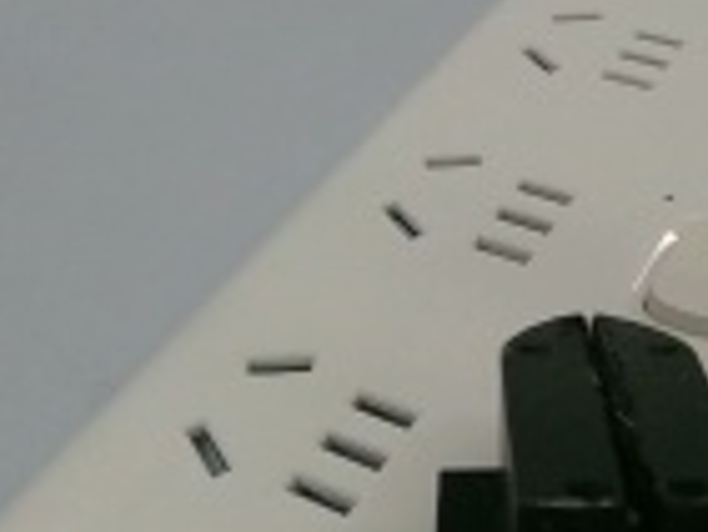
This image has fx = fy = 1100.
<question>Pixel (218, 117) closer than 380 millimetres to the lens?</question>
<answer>yes</answer>
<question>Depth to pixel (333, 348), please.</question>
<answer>13 centimetres</answer>
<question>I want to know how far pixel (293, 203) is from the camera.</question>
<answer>20 centimetres</answer>
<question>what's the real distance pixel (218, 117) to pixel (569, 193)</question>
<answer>9 centimetres</answer>
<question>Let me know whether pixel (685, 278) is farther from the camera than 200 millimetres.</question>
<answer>no</answer>
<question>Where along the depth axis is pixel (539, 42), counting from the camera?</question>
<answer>17 centimetres</answer>
